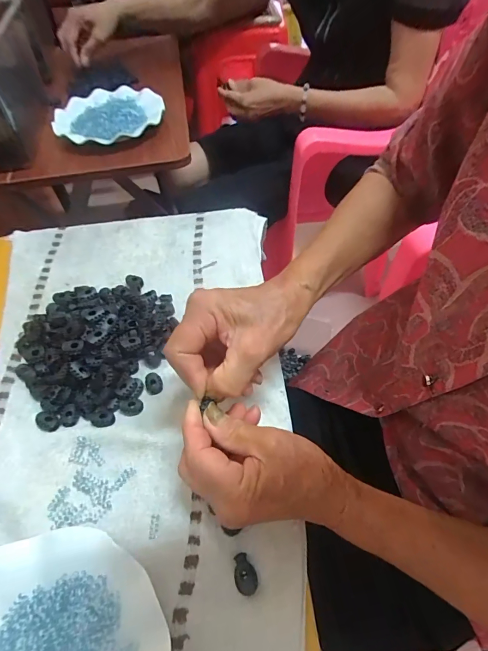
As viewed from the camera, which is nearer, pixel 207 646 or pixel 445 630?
pixel 207 646

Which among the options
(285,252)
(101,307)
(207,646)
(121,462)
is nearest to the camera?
(207,646)

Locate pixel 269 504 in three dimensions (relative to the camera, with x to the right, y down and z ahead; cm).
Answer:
(1.7, 11.9, 23.1)

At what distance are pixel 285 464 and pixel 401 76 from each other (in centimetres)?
76.0

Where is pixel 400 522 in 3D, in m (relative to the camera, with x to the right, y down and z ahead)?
(0.110, 0.140, 0.243)

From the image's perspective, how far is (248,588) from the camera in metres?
0.260

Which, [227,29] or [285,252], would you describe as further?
[227,29]

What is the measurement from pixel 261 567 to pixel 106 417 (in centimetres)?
19.9

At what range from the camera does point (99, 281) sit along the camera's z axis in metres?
0.482

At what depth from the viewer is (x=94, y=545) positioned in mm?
274

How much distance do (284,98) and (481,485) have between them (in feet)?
2.398

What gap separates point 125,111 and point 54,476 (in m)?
0.597

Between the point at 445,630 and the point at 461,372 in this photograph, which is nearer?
the point at 461,372

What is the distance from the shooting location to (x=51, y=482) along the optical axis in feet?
1.057

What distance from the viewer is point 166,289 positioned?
465 millimetres

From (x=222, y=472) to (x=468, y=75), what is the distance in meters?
0.318

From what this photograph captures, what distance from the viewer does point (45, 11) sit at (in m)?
0.913

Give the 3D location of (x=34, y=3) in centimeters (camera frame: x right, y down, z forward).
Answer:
(-44.9, -68.5, 87.1)

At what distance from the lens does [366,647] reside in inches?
13.32

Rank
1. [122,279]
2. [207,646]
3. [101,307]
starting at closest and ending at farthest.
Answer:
[207,646]
[101,307]
[122,279]

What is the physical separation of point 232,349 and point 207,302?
0.124ft

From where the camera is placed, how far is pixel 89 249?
1.715 feet

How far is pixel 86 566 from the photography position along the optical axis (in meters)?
0.267
